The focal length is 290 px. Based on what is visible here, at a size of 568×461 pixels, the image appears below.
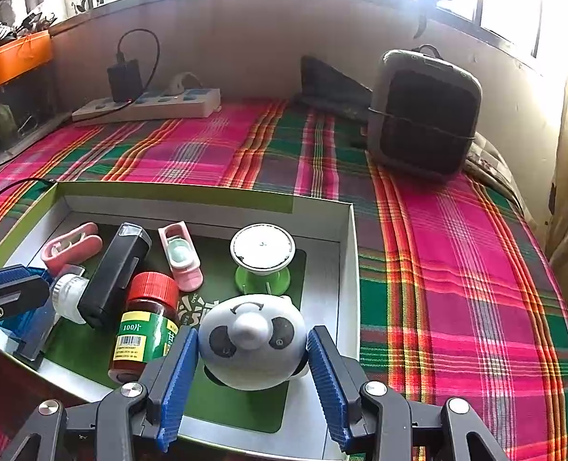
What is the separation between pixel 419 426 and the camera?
0.061m

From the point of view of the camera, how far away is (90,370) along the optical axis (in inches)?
4.68

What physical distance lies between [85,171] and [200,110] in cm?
18.1

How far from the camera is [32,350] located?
0.359 ft

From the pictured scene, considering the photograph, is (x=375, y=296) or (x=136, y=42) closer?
(x=375, y=296)

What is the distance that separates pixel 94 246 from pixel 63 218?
0.248ft

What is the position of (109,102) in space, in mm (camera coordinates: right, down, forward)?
(-289, -231, 398)

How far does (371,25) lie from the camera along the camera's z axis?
35.3 centimetres

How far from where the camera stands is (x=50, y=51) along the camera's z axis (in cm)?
37.3

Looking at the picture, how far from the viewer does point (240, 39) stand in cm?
39.8

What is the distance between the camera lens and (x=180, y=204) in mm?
197

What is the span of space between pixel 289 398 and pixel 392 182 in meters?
0.234

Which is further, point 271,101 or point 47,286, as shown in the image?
point 271,101

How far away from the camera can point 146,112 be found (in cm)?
37.7

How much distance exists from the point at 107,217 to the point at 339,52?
40.4 cm

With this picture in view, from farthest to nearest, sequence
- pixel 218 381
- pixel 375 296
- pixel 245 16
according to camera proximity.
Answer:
pixel 245 16
pixel 375 296
pixel 218 381

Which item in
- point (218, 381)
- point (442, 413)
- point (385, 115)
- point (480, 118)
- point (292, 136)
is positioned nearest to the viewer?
point (442, 413)

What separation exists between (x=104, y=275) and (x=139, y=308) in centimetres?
3.8

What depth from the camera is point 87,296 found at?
12.6 cm

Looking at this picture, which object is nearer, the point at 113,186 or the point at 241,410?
the point at 241,410

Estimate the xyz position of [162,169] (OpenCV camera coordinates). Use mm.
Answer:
(-120, -64, 271)

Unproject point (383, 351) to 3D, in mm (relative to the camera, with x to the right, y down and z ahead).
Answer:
(58, 67, 148)

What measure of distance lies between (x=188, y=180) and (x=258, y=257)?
0.147m
